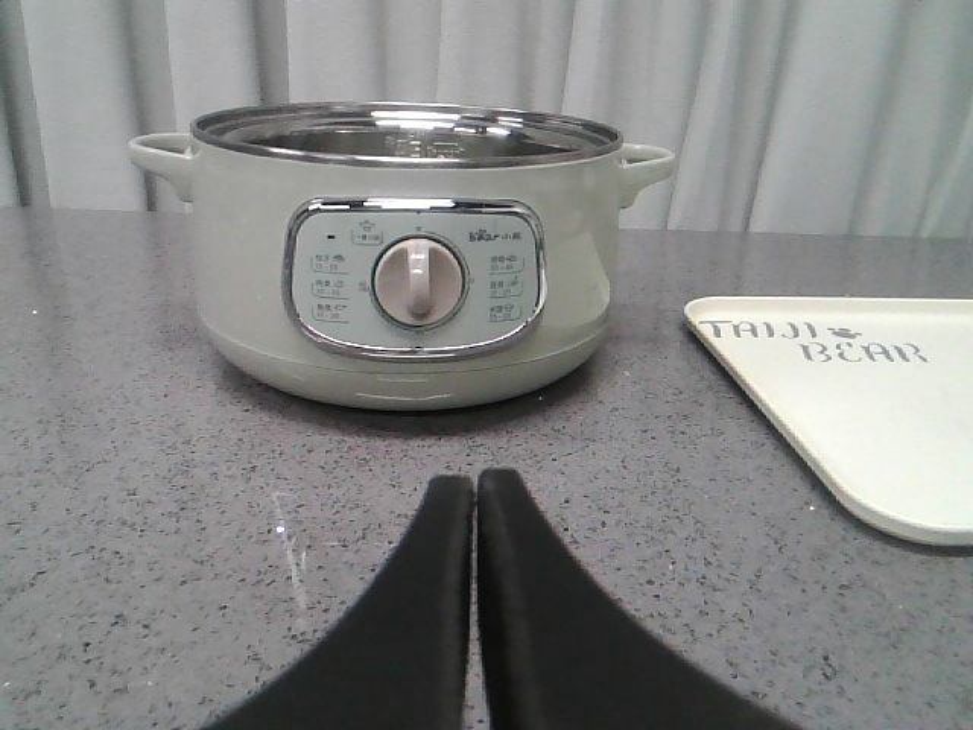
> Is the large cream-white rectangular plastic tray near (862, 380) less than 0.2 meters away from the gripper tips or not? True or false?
False.
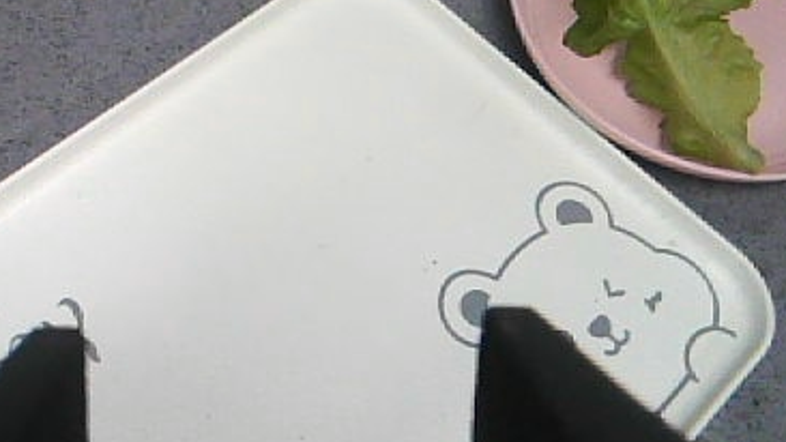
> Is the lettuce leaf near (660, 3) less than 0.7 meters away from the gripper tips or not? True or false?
True.
